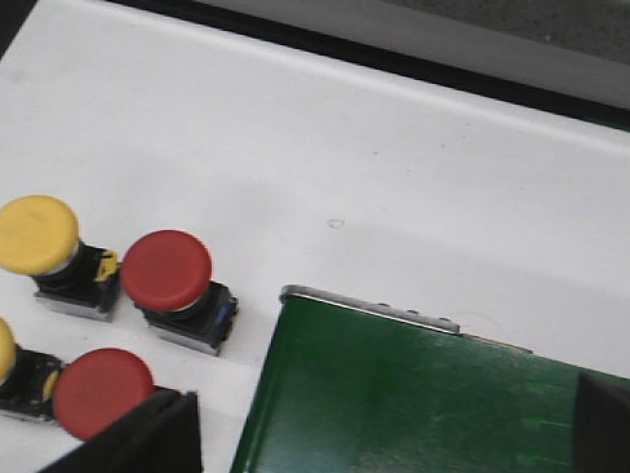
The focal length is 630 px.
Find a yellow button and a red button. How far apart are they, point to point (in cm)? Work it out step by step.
Yellow button: at (35, 231), depth ≈ 27.4 cm
Red button: at (106, 381), depth ≈ 25.1 cm
Gap across the image ≈ 7.3 cm
Depth gap = 27.4 - 25.1 = 2.3 cm
Straight-line distance = sqrt(gap across the image^2 + depth gap^2) = sqrt(7.3^2 + 2.3^2) = 7.7 cm
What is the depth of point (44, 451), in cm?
30.9
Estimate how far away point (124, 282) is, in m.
0.27
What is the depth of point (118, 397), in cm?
24.9
